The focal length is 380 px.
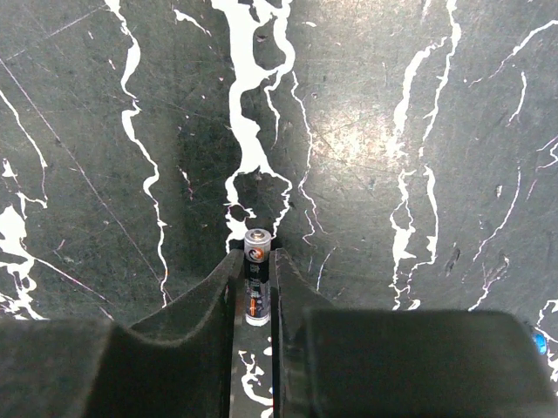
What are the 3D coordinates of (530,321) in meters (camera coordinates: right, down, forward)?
(0.118, 0.053, 0.177)

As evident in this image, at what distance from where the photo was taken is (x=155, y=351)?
1.71 inches

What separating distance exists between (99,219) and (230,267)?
0.059 meters

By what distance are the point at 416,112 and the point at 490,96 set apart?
25 millimetres

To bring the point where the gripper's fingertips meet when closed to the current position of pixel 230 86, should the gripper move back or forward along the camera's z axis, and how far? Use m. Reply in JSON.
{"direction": "back", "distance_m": 0.029}

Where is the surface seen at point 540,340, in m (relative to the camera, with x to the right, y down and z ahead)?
(0.125, 0.063, 0.180)

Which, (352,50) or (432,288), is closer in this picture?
(352,50)

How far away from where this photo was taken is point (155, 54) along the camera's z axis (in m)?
0.115

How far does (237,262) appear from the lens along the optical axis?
0.126 m

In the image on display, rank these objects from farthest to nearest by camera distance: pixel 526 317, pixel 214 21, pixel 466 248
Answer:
1. pixel 526 317
2. pixel 466 248
3. pixel 214 21

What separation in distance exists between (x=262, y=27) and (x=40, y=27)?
6.5 centimetres

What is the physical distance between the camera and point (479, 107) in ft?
0.417

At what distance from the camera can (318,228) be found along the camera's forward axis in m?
0.147

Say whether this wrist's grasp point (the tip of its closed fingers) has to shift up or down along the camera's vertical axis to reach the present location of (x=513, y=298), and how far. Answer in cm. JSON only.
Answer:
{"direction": "down", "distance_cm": 2.1}

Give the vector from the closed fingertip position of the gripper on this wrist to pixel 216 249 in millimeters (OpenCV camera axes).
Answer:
(-15, -3, 1)

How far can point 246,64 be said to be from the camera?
117 mm

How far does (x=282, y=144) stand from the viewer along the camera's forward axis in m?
0.130

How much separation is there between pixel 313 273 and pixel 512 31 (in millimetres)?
108

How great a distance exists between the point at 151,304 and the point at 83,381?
0.140 m

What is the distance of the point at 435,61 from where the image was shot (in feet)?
0.392

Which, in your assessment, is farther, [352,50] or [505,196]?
[505,196]

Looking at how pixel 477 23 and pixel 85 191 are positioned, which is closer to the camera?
pixel 477 23

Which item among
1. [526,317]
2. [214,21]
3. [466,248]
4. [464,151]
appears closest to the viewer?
[214,21]

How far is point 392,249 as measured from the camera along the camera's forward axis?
0.153m

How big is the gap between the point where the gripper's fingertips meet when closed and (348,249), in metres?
0.037

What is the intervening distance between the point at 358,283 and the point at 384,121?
0.070 metres

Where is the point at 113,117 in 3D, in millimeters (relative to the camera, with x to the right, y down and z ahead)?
(-54, -30, 123)
